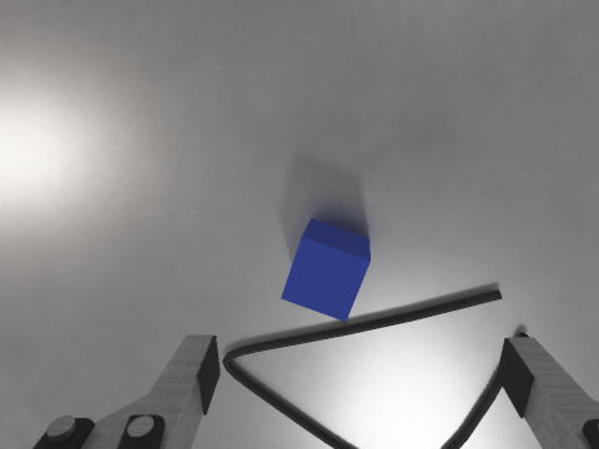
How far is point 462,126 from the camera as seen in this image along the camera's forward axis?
189mm

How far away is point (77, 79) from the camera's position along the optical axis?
0.21 m

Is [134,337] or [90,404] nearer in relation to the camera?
[134,337]

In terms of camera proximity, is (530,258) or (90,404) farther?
(90,404)

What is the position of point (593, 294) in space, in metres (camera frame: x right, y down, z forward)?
(0.159, 0.038, 0.200)

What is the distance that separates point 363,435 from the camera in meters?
0.25

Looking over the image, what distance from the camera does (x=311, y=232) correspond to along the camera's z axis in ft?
0.63

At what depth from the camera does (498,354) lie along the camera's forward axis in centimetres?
21.8

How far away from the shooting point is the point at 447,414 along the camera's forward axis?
23.5cm

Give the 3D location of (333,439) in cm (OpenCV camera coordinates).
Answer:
(2.3, 14.1, 25.0)

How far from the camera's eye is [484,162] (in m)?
0.19

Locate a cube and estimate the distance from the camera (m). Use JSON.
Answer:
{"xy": [327, 270], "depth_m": 0.184}

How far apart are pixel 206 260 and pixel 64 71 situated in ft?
0.42

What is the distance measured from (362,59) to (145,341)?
21.7 cm

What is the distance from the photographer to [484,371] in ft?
0.73

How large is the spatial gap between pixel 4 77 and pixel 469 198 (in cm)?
26.4

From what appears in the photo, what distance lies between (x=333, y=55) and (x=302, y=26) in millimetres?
20
